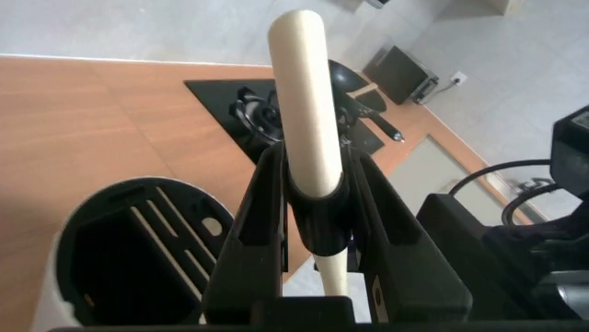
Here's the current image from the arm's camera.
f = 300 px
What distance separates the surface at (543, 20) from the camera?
around 1.27m
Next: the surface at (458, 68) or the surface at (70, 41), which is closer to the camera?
the surface at (70, 41)
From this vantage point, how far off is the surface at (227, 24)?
around 0.81m
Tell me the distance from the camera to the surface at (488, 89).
around 1.48m
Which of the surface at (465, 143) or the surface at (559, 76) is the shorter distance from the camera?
the surface at (559, 76)
